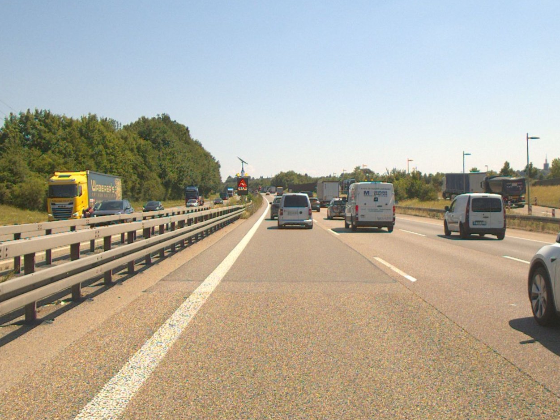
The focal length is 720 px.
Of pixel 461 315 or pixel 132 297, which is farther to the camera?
pixel 132 297

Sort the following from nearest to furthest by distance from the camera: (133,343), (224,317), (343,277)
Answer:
(133,343)
(224,317)
(343,277)

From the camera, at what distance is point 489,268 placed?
1625 cm

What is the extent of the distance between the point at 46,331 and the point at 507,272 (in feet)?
33.8

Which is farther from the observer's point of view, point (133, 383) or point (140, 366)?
point (140, 366)

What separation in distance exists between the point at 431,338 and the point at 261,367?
2404 millimetres

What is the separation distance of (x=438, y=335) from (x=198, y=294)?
15.3ft

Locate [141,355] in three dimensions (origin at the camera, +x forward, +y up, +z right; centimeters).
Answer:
(715, -136, -136)

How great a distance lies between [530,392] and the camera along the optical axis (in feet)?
19.2

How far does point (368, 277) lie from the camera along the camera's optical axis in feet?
47.0

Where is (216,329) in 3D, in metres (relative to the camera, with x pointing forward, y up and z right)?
(8.57, -1.34, -0.75)

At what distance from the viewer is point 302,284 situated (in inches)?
522

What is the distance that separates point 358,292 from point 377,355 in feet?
16.1

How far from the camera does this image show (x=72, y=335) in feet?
27.2

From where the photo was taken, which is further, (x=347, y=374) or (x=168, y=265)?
(x=168, y=265)

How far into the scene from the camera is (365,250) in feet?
72.2

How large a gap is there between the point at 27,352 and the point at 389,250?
15.9 meters

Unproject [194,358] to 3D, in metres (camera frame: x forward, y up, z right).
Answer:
(7.05, -1.37, -0.83)

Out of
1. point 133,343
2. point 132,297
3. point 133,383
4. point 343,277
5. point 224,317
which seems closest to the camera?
point 133,383

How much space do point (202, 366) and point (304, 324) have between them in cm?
239

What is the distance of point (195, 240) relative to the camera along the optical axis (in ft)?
87.0

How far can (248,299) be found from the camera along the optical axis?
36.6 ft

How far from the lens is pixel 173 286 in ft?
42.0
